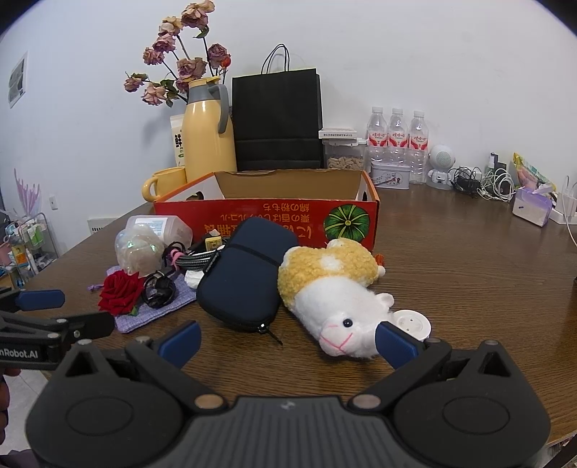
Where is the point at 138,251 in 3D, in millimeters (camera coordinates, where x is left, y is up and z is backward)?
(167, 9, -263)

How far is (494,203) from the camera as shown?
0.574m

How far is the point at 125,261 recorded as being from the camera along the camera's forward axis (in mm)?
263

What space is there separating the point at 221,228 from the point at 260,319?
0.190m

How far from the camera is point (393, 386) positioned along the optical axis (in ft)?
0.201

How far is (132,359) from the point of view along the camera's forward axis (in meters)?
0.071

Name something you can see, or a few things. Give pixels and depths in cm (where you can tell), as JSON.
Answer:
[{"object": "plush toy", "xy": [332, 292], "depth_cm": 19.7}, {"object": "red cardboard box", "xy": [267, 215]}, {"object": "dark blue zip pouch", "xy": [245, 277], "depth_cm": 24.0}, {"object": "small white round disc", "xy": [411, 320], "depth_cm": 21.4}]

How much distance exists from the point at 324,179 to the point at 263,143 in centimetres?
27.8

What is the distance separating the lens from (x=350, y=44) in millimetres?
593

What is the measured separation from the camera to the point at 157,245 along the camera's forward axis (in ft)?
0.951

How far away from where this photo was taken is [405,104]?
2.133 feet

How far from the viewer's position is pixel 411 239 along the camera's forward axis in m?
0.381

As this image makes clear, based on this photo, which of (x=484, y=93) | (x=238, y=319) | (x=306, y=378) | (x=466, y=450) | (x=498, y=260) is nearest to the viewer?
(x=466, y=450)

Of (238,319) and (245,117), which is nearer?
(238,319)

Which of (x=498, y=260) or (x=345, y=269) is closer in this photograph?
(x=345, y=269)

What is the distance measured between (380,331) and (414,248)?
0.879 ft

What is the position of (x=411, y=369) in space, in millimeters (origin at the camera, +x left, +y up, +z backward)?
(-36, -32, -69)

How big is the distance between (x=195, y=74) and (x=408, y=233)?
0.652m
